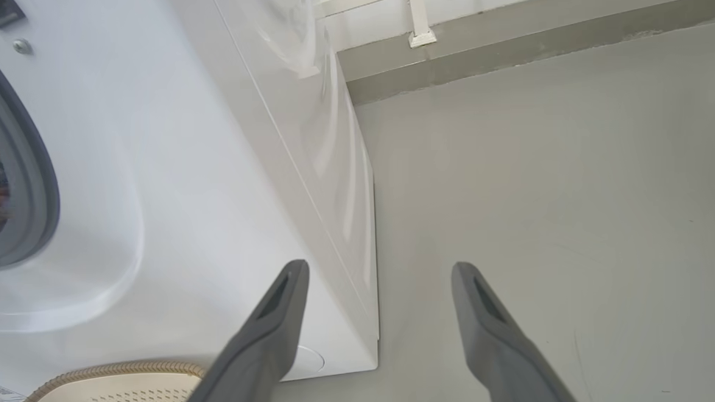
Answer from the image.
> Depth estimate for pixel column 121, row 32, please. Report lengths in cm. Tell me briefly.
Looks like 17.6 cm.
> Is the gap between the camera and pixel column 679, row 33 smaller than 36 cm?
no
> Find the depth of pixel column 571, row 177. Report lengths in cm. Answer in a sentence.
I'd say 58.7 cm.
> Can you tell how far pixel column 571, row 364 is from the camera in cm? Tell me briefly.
Maybe 38.2 cm.
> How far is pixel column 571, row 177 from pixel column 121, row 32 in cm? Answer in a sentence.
I get 62.1 cm.
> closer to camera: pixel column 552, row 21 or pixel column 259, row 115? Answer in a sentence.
Pixel column 259, row 115 sits closer.
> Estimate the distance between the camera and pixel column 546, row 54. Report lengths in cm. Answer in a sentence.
It's roughly 90.2 cm from the lens.
